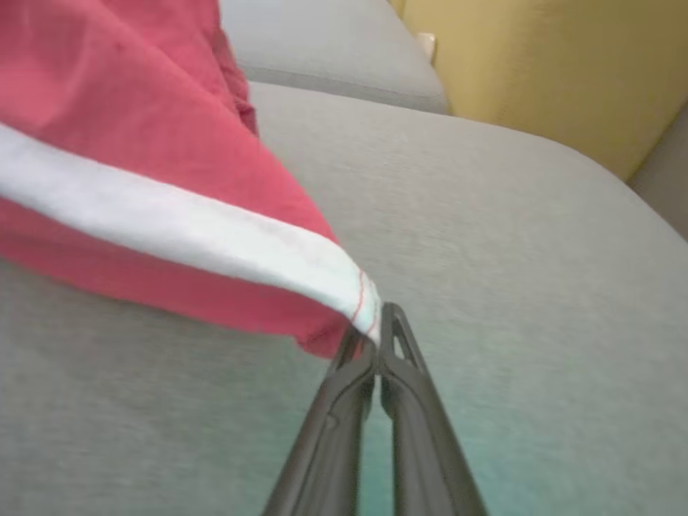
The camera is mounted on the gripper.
Q: Looking at this photo, what's the depth of the spot at (605, 185)?
A: ~0.333 metres
Q: What's the depth to the spot at (686, 125)?
A: ~0.500 metres
Q: Is the spot at (648, 256) nearer the camera than the spot at (202, 451), or is it the reverse?
A: The spot at (202, 451)
Q: Which of the spot at (532, 345) and the spot at (622, 313) is at the front, depth-wise?
A: The spot at (532, 345)
